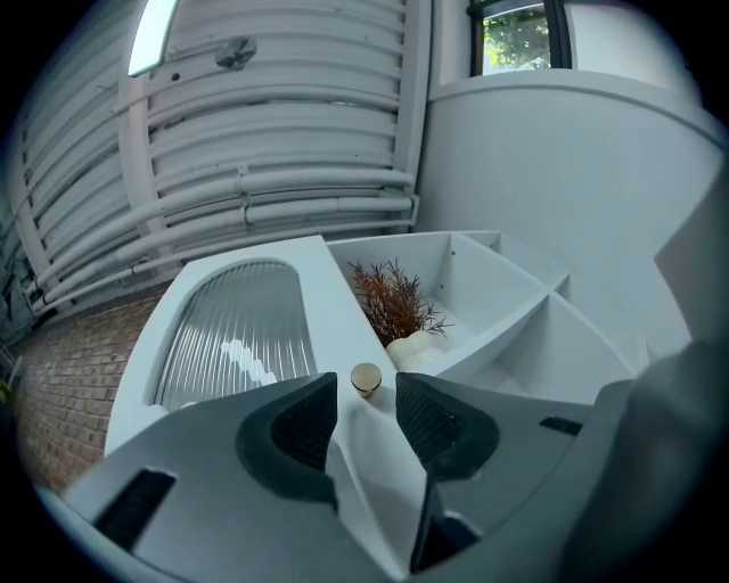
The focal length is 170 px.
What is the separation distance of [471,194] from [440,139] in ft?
1.502

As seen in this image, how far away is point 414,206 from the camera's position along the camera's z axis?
1.086m

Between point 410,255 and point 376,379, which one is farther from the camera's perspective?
point 410,255

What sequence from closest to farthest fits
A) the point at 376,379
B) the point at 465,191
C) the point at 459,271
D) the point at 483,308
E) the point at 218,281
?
the point at 376,379
the point at 218,281
the point at 483,308
the point at 459,271
the point at 465,191

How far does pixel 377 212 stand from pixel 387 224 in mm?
108

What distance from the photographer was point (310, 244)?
317 mm

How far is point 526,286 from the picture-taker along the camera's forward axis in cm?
30.8

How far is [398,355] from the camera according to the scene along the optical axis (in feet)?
0.821

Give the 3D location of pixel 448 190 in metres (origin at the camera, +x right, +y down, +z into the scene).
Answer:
(0.523, -0.629, 0.965)

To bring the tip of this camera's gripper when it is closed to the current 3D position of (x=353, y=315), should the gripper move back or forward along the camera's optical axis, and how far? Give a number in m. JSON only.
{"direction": "forward", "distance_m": 0.065}

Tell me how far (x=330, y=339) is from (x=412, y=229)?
1.439 m

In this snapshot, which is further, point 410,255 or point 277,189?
point 277,189

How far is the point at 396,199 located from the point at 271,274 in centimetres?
101.0

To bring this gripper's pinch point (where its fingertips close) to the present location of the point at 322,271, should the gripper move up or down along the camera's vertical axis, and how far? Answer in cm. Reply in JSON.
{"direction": "up", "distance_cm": 7.7}

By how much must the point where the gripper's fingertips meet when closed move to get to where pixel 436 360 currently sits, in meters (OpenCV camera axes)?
(0.061, 0.018, 0.045)

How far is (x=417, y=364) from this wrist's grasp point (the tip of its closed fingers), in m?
0.155

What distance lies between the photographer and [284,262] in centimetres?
23.7

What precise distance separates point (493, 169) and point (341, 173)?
2.579 ft

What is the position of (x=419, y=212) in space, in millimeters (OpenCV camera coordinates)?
(419, -604, 1275)

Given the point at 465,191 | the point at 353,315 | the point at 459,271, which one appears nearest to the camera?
the point at 353,315

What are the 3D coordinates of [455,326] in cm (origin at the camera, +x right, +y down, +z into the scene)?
(28.0, 12.1, 50.7)

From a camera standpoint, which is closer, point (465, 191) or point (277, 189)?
point (277, 189)

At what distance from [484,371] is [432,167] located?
1.252 meters

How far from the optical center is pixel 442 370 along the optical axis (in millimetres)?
147

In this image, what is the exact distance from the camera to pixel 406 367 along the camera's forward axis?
23.4 cm

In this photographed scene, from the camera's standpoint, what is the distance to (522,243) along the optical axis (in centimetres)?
50.8

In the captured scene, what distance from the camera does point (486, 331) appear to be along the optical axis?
0.186 metres
